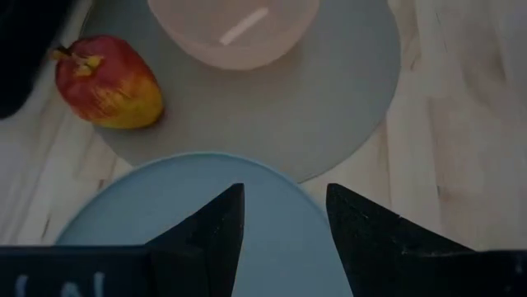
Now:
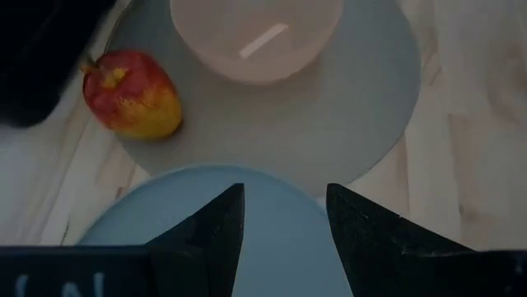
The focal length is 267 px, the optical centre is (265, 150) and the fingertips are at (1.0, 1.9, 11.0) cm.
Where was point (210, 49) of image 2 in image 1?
[190, 34]
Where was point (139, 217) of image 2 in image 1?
[122, 209]
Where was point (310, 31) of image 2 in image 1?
[290, 17]
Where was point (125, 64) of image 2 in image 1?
[100, 52]
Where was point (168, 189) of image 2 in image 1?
[151, 179]
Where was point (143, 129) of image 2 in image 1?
[123, 120]
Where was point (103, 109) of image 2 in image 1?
[78, 99]
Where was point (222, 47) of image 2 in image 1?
[203, 33]
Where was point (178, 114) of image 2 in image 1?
[158, 103]
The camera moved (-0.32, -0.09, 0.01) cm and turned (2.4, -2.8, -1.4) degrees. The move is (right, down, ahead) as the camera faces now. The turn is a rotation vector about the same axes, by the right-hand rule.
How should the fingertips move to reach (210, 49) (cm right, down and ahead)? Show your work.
In image 1: (190, 34)
Lens distortion: small
With the camera's turn undone = (190, 34) rotated by (-2.4, 2.8, 1.4) degrees = (208, 47)
Parallax in x = 208 − 210 = -2 px, too small to triangulate
Depth ≈ 29.4 cm
Right of the camera ≈ -6.1 cm
Down from the camera ≈ -11.3 cm
From the fingertips = (right, down, depth) − fingertips = (-6.1, -11.3, 29.4) − (1.0, 1.9, 11.0) = (-7.1, -13.2, 18.4) cm
Between the fingers? no
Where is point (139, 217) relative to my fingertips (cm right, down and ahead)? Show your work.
In image 1: (122, 209)
Lens distortion: small
With the camera's turn undone = (122, 209) rotated by (-2.4, 2.8, 1.4) degrees = (136, 216)
Parallax in x = 136 − 139 = -3 px, too small to triangulate
Depth ≈ 23.9 cm
Right of the camera = (x − centre x) × depth / focal length = (139 − 265) × 23.9 / 267 = -11.3 cm
Down from the camera = (y − centre y) × depth / focal length = (217 − 150) × 23.9 / 267 = 6.0 cm
From the fingertips = (right, down, depth) − fingertips = (-11.3, 6.0, 23.9) − (1.0, 1.9, 11.0) = (-12.3, 4.1, 12.9) cm
Between the fingers? no
